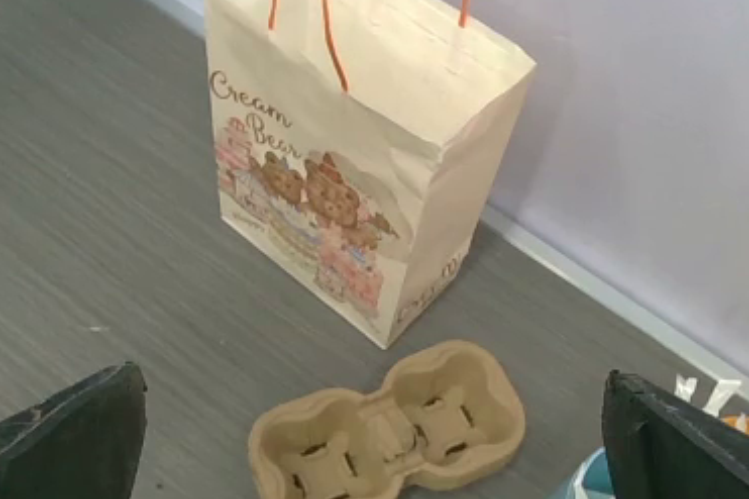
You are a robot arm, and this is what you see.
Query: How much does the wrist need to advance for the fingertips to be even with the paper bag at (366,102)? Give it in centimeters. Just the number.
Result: 33.8
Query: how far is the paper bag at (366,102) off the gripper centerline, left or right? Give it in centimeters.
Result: left: 1.1
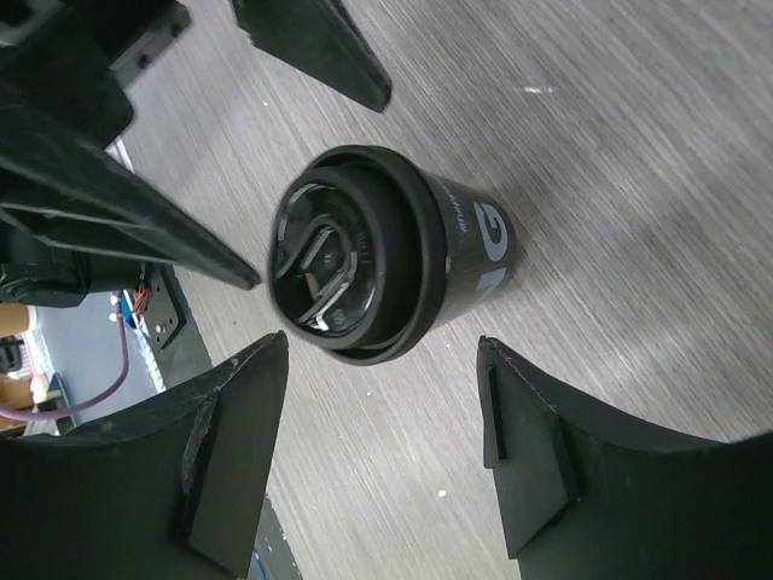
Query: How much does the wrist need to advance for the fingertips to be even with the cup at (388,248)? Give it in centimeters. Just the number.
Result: 3.2
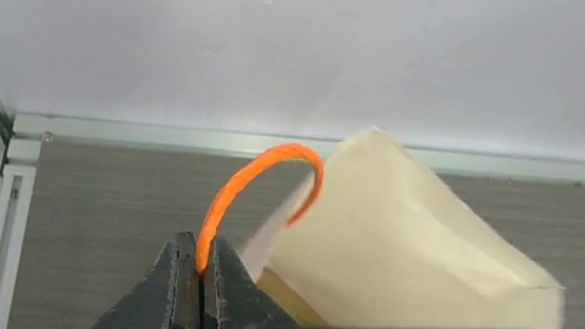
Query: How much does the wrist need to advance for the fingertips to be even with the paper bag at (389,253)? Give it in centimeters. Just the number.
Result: 6.2
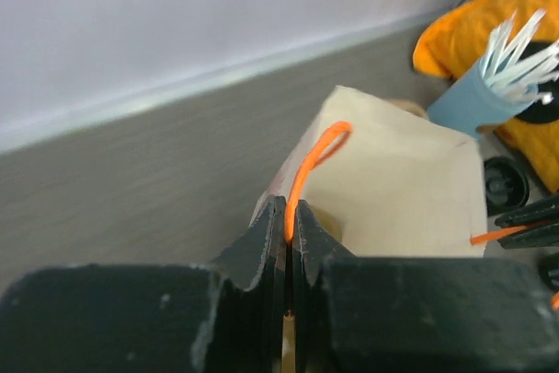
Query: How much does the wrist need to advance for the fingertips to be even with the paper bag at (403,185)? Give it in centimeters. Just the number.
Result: 9.2
